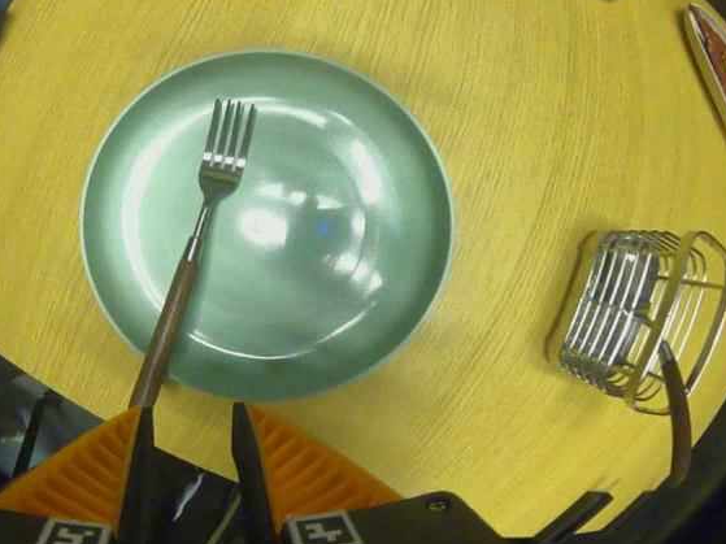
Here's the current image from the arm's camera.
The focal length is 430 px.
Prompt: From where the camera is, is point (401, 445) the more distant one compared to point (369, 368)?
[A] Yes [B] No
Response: A

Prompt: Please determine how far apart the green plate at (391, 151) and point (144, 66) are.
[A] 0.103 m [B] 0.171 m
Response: B

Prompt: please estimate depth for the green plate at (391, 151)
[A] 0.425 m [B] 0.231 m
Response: B

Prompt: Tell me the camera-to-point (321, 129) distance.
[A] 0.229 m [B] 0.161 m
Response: A

